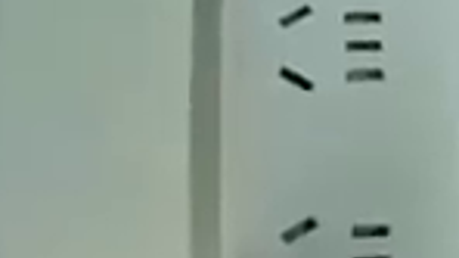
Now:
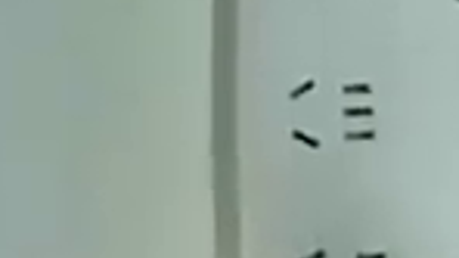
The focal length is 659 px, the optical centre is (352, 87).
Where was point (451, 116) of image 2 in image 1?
out of view
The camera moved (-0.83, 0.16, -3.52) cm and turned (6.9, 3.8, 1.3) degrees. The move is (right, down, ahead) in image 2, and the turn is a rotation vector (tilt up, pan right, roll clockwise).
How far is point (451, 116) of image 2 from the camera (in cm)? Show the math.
In image 1: out of view, so can't triangulate
Depth by eye ≈ 18.4 cm
